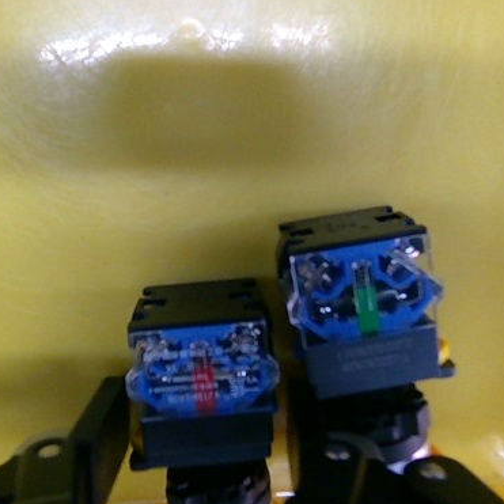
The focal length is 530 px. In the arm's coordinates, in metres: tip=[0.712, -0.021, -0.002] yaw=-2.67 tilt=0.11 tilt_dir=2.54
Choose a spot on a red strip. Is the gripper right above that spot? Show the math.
Red strip: pixel (201, 378)
Where the gripper would land: (210, 408)
Error right in the image ≈ -0.002 m
Error up in the image ≈ 0.028 m
Image right, in the arm's axes = (cos(yaw), sin(yaw)) = (cos(-2.67), sin(-2.67)) = (-0.891, -0.454)
Image up, in the arm's axes = (-sin(yaw), cos(yaw)) = (0.454, -0.891)
Move = error right · image right + error up · image up = -0.002 · (-0.891, -0.454) + 0.028 · (0.454, -0.891) = (0.014, -0.024) m
Goal = tip + move = (0.712, -0.021) + (0.014, -0.024) = (0.726, -0.045) m
Length of the move = √(0.014² + (-0.024)²) = 0.028 m
Lined up (within 0.02 m)? 0.028 ≥ 0.02, so no
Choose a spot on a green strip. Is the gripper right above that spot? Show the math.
Green strip: pixel (363, 309)
Where the gripper would land: (210, 408)
Error right in the image ≈ 0.037 m
Error up in the image ≈ 0.045 m
Image right, in the arm's axes = (cos(yaw), sin(yaw)) = (cos(-2.67), sin(-2.67)) = (-0.891, -0.454)
Image up, in the arm's axes = (-sin(yaw), cos(yaw)) = (0.454, -0.891)
Move = error right · image right + error up · image up = 0.037 · (-0.891, -0.454) + 0.045 · (0.454, -0.891) = (-0.013, -0.057) m
Goal = tip + move = (0.712, -0.021) + (-0.013, -0.057) = (0.699, -0.078) m
Length of the move = √((-0.013)² + (-0.057)²) = 0.058 m
Lined up (within 0.02 m)? 0.058 ≥ 0.02, so no
